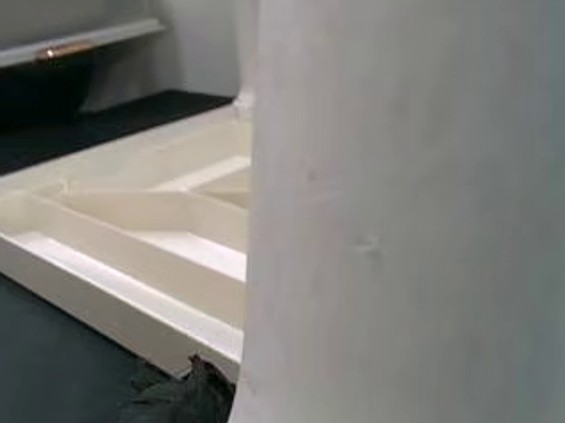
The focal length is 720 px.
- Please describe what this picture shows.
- The picture shows a large, smooth pale surface filling the right side, with a cream-coloured ribbed object lying on a dark surface behind it and a ragged dark piece of material near the bottom.
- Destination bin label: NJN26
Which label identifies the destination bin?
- The destination bin is labelled NJN26.
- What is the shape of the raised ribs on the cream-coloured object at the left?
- Long, straight and narrow
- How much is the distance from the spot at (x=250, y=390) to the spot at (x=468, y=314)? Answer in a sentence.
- The spot at (x=468, y=314) lies at a distance from the spot at (x=250, y=390) of about 2.1 centimetres.
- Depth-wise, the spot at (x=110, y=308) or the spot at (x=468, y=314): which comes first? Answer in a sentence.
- Between the spot at (x=110, y=308) and the spot at (x=468, y=314), the one that comes first in depth is the spot at (x=468, y=314).
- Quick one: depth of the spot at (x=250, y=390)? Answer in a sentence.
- Along the camera's viewing axis, the spot at (x=250, y=390) is 6.3 centimetres out.
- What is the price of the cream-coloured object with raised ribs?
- The price of that object cannot be determined from the photo.
